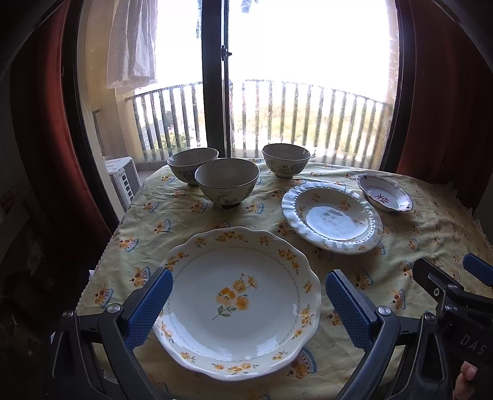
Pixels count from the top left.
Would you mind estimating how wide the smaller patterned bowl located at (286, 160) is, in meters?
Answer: 0.104
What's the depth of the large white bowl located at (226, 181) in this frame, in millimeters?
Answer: 404
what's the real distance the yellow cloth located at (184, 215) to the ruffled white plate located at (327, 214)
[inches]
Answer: 11.5
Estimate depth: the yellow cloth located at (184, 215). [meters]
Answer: 0.369
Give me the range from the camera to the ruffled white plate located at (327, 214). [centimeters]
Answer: 36.4
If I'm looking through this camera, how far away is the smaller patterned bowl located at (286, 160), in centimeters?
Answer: 41.3
